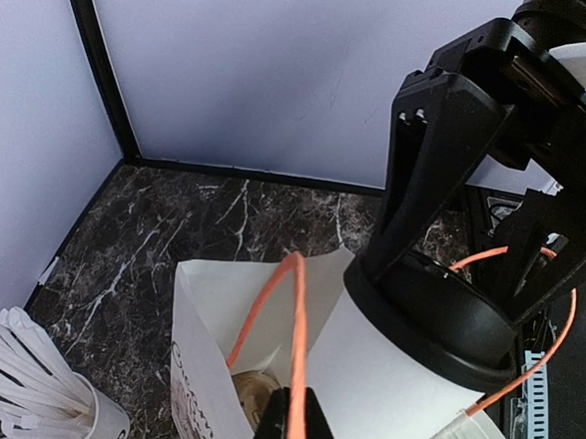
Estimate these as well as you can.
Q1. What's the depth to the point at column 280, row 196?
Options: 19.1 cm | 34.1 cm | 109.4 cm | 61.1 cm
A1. 61.1 cm

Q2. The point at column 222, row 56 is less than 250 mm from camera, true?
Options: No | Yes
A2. No

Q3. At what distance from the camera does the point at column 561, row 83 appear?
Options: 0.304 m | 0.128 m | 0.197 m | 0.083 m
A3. 0.083 m

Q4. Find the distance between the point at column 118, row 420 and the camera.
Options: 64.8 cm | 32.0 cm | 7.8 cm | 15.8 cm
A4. 32.0 cm

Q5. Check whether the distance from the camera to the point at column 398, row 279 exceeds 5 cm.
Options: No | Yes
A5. Yes

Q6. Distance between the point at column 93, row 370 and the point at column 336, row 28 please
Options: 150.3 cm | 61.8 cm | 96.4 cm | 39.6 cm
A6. 61.8 cm

